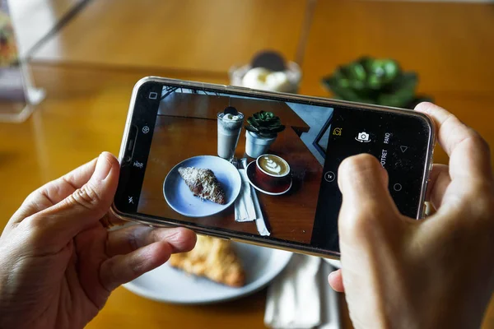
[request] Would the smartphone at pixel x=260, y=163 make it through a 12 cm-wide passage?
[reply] yes
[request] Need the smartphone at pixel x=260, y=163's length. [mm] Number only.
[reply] 159
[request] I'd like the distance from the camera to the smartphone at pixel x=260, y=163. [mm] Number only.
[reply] 367
